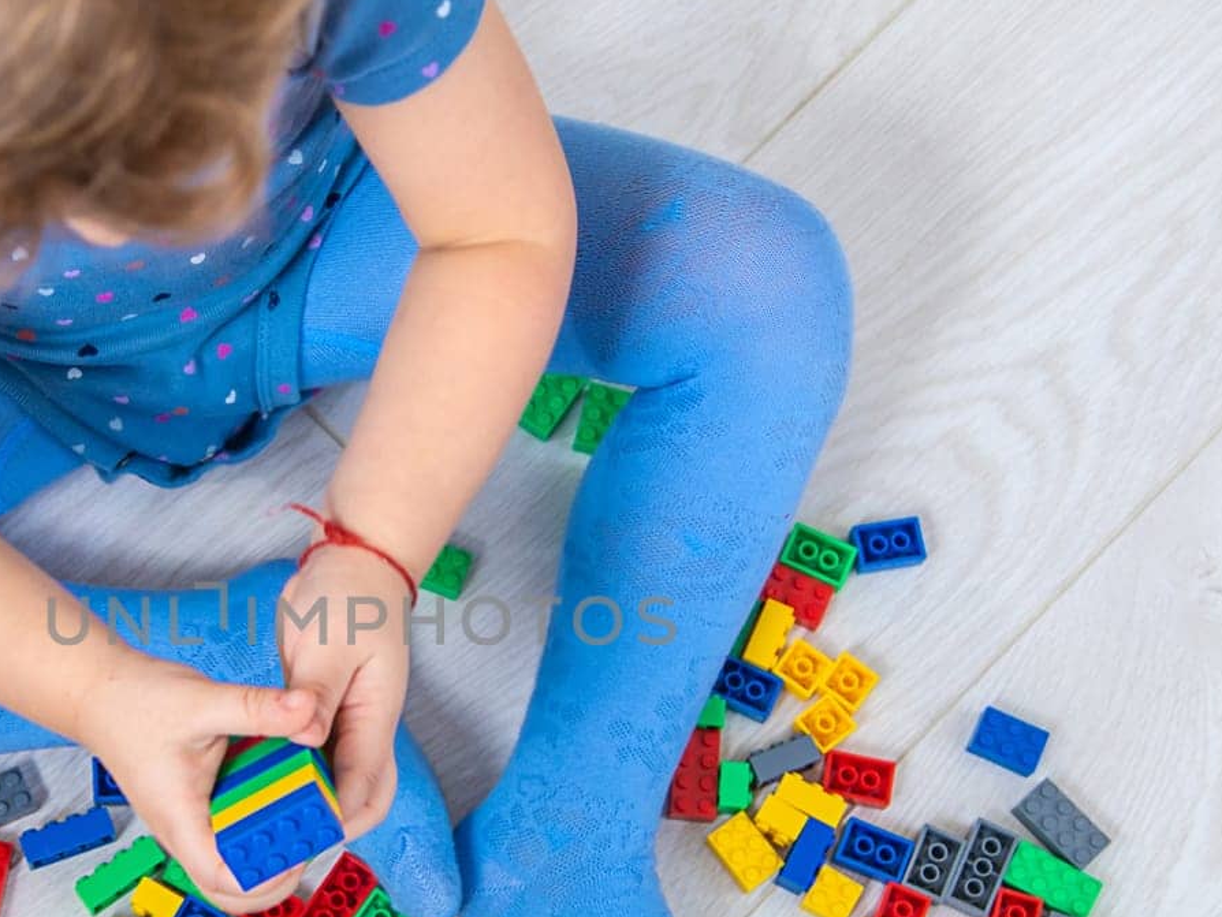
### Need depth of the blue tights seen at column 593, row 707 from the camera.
Close to 0.858 meters.

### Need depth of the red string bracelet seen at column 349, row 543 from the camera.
Close to 0.763 meters.

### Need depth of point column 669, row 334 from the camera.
Close to 0.830 meters.

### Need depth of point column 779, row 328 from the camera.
Close to 0.826 meters.

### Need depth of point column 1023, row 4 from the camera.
Close to 0.980 meters.

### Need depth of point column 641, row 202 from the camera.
Close to 0.829 meters.

